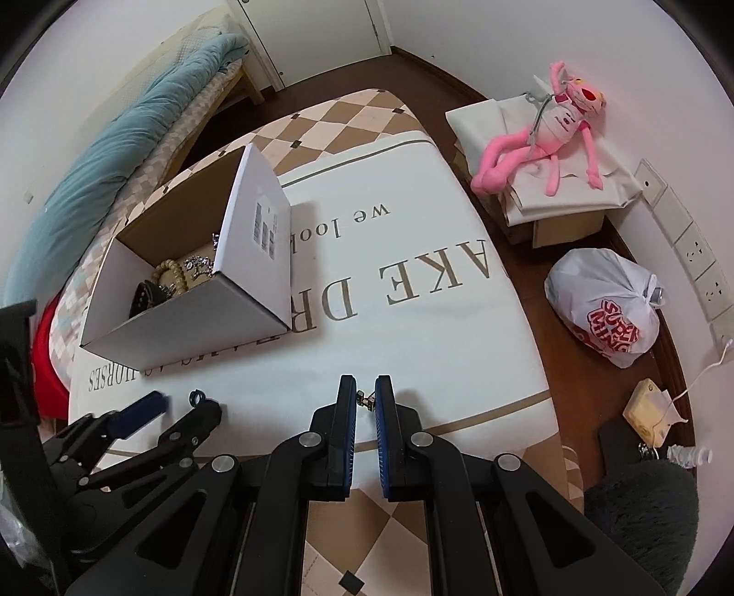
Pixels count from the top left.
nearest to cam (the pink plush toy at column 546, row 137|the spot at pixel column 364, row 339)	spot at pixel column 364, row 339
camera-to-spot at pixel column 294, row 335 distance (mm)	172
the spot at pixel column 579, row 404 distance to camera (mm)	454
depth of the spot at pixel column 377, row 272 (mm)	175
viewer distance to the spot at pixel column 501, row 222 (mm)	555
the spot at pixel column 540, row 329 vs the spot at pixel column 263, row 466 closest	spot at pixel column 263, row 466
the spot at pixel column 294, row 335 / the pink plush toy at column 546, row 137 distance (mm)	675
